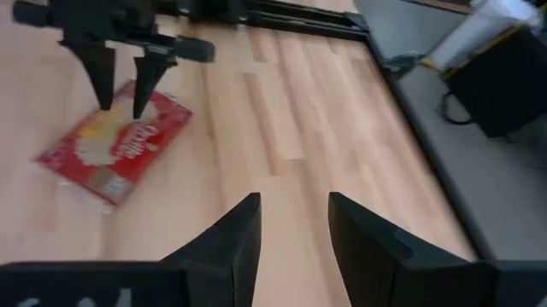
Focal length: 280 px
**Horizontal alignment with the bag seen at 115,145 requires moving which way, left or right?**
left

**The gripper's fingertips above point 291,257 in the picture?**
yes

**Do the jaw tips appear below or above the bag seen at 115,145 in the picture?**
below

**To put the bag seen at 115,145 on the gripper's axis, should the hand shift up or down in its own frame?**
down

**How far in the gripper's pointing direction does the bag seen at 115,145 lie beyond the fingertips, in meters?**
approx. 0.223m

